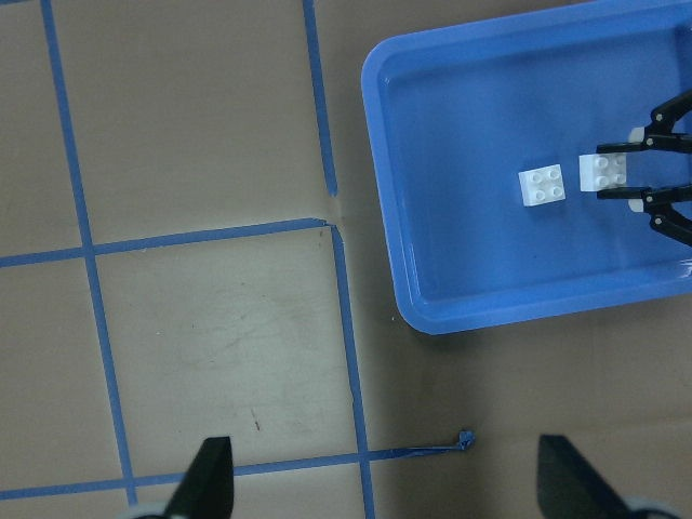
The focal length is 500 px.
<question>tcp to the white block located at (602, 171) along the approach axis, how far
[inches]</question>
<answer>11.2</answer>
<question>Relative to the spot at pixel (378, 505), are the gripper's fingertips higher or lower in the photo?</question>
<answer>higher</answer>
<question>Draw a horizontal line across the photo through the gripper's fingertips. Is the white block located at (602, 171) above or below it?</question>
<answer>above</answer>
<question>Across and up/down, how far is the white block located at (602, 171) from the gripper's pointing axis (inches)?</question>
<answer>right: 8.1, up: 4.2</answer>
